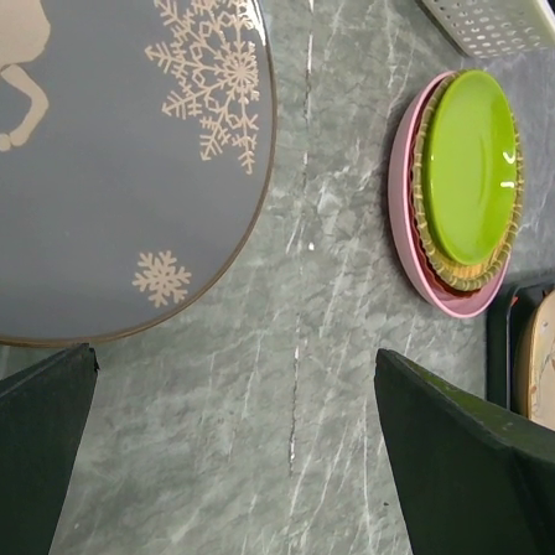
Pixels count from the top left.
- approach-axis distance from the gripper tips to the green plate at 471,148: 0.266 meters.
- the white plastic bin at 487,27 sideways distance from gripper: 0.191 meters right.
- the white plastic bin depth along approach from fingertips: 0.340 meters.
- distance camera to the pink plate at 457,306: 0.401 meters.
